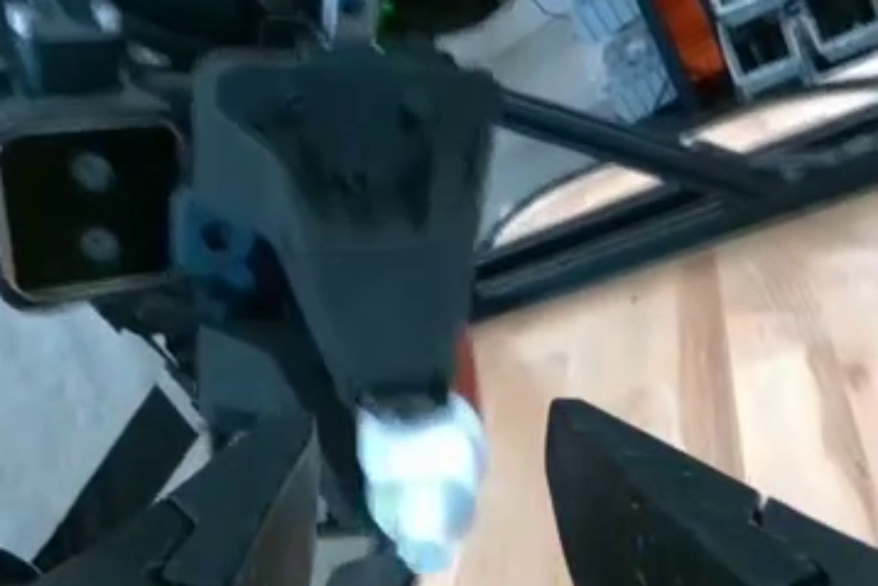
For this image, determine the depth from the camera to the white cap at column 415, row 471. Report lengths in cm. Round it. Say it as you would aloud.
eleven centimetres
